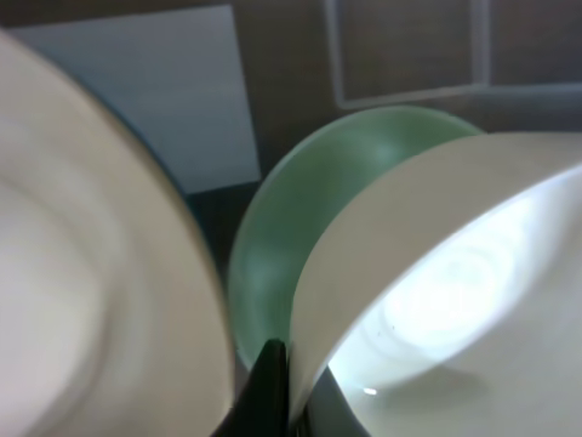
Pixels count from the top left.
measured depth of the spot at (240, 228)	0.172 m.
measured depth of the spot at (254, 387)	0.069 m.
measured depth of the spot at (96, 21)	0.151 m.
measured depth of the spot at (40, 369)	0.146 m.
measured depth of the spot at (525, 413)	0.134 m.
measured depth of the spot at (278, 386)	0.069 m.
